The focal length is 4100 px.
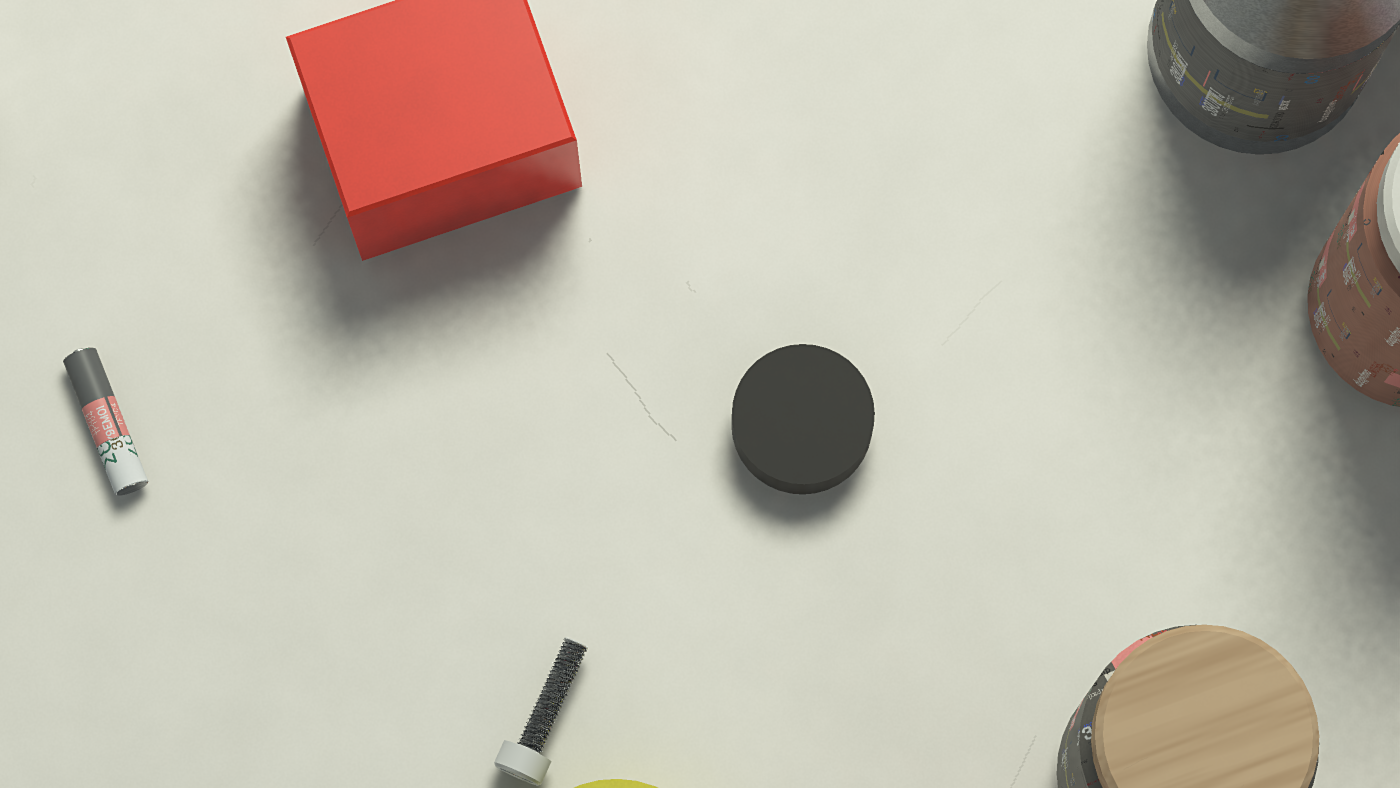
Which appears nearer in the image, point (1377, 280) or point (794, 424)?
point (1377, 280)

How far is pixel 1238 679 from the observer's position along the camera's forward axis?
1.10 m

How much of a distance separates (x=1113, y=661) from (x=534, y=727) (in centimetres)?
17.6

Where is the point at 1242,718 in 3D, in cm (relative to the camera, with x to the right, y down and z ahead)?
(14.6, 8.7, 110.3)

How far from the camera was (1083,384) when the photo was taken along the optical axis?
4.011ft

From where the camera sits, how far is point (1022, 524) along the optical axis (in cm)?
121.4

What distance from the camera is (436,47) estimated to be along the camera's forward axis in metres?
1.19

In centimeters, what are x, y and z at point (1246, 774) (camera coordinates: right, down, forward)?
(14.6, 10.2, 109.9)

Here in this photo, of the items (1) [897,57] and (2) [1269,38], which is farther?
(1) [897,57]

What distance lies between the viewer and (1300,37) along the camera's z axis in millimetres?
1132

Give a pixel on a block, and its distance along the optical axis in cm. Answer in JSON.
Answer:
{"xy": [435, 116], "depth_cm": 118.2}

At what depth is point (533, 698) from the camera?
3.949 ft

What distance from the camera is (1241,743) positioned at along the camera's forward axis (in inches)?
43.35

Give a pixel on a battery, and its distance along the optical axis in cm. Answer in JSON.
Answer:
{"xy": [105, 421], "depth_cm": 121.0}

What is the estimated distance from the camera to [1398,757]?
1.20m

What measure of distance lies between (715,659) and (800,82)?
0.18 meters

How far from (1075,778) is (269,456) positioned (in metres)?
0.26

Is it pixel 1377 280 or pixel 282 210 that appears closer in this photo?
pixel 1377 280

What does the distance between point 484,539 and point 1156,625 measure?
0.655ft
